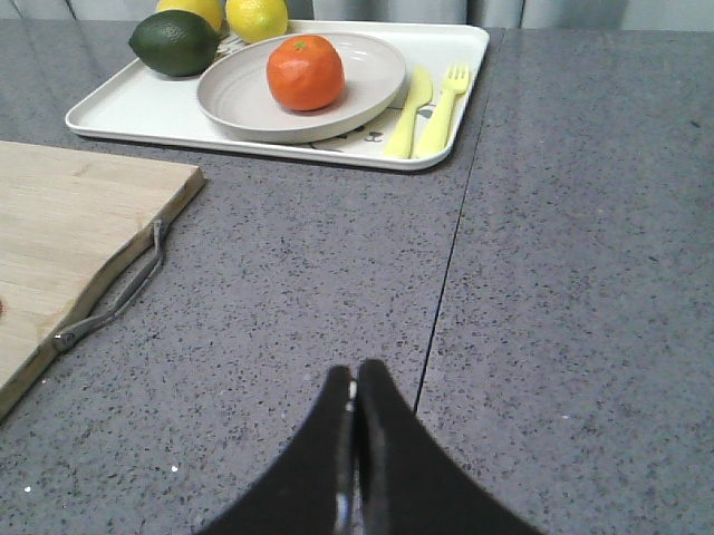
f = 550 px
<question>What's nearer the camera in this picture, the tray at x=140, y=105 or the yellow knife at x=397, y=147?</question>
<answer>the yellow knife</answer>
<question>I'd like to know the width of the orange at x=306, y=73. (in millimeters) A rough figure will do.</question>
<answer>68 mm</answer>
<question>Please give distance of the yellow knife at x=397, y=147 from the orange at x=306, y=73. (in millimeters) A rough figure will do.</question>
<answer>107 mm</answer>
